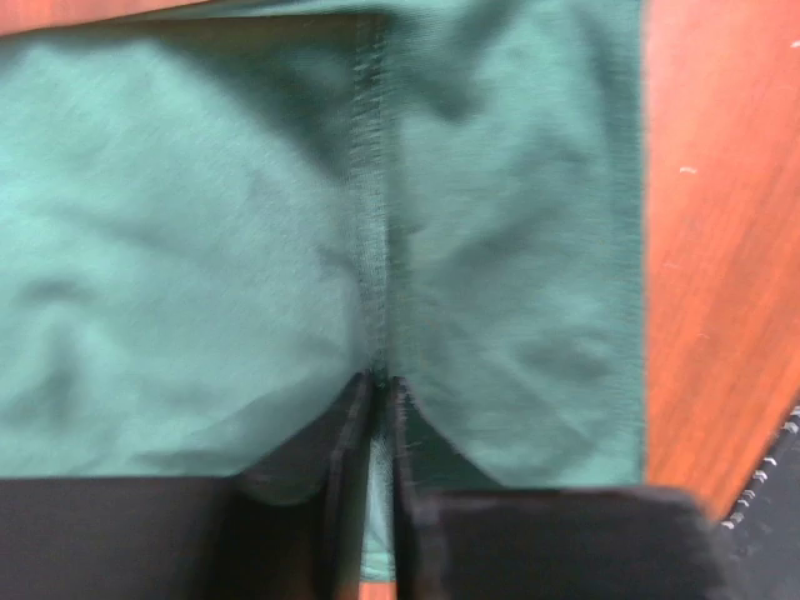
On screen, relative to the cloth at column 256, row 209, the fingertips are lower.
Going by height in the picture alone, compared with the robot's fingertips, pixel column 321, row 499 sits lower.
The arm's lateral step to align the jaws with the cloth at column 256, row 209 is 43 millimeters left.
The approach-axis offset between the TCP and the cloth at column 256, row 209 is 55 millimeters.
